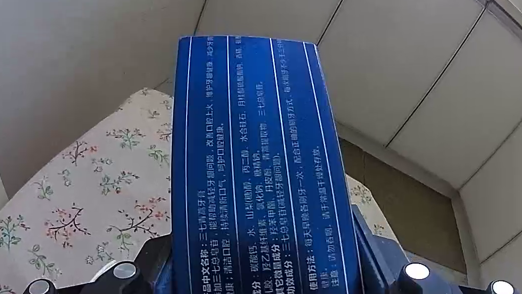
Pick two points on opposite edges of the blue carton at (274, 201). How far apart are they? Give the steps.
Actual size ≈ 5.7 cm
Edges: (172, 211), (347, 195)
Size in pixels = sqrt((347 - 172)^2 + (211 - 195)^2) = 176 px
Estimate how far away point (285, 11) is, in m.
0.899
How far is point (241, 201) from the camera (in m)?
0.094
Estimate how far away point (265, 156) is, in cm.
10.2
